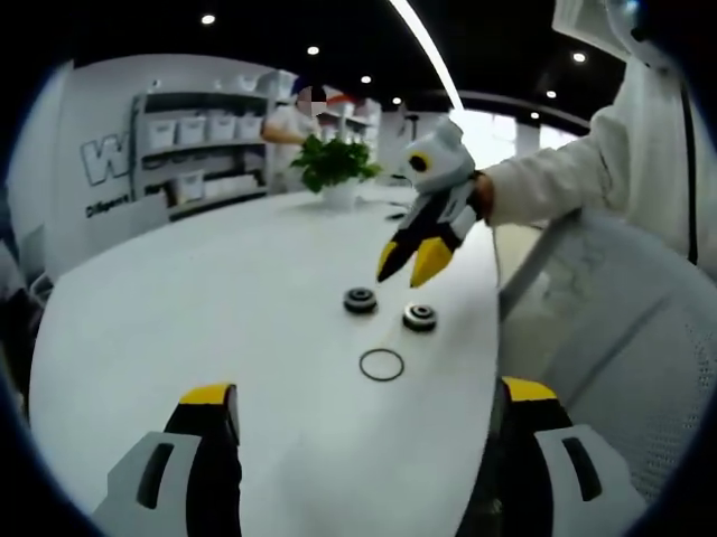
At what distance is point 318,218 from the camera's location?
76.6 cm

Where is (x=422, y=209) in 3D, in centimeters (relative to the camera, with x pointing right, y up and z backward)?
(7.2, 7.8, -27.6)

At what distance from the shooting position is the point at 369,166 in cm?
85.5

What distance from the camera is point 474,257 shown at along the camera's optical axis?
49.6 cm

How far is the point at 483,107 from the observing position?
151.78 inches

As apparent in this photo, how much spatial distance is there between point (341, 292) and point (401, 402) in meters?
0.193

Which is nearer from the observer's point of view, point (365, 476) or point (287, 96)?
point (365, 476)

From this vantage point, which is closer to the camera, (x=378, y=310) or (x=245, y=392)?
(x=245, y=392)

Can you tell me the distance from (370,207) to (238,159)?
2.444m

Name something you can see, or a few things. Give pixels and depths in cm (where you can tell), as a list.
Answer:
- ring (381, 364)
- potted plant (331, 168): 82.9 cm

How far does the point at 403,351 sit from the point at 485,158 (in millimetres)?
5556

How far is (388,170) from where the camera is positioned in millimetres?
5129

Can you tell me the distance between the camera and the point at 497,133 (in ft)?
13.081

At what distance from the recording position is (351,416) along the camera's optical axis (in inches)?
6.65

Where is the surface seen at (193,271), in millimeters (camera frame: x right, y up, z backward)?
(-339, 6, -388)

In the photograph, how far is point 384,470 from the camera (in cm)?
12.6

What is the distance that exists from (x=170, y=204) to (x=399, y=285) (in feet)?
8.202

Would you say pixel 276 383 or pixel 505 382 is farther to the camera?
pixel 276 383
